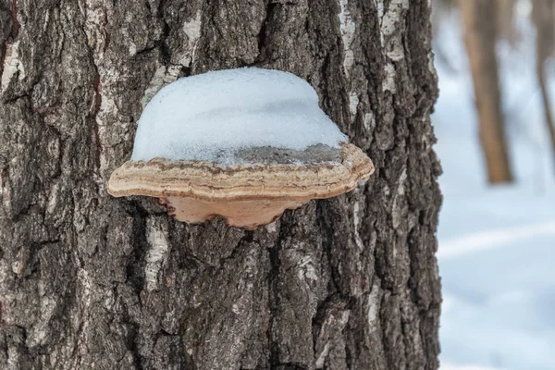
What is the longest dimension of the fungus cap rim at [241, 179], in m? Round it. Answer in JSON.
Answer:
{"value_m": 0.17}
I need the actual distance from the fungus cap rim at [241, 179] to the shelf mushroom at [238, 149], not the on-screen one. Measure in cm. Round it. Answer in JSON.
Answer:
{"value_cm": 4}
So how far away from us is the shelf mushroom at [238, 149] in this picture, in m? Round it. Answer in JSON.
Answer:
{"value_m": 0.59}
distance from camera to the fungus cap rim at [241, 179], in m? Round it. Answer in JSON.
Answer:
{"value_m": 0.56}
